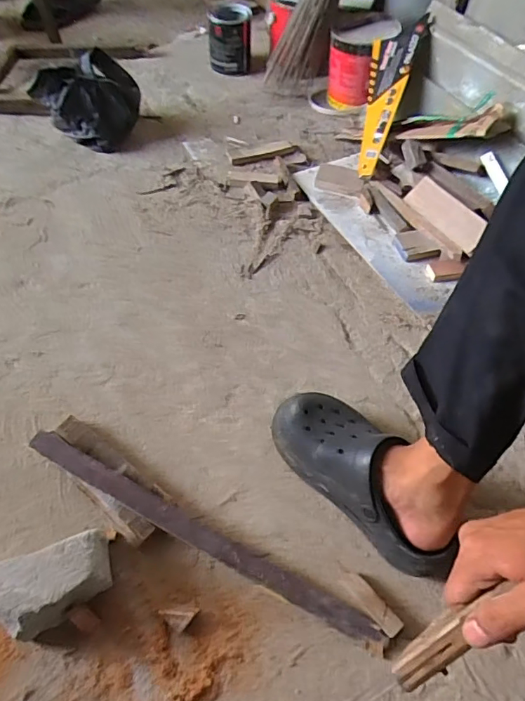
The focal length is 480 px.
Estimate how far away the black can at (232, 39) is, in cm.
121.2
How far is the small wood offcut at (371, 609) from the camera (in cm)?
56.6
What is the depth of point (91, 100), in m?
0.946
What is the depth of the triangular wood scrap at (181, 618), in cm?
55.7
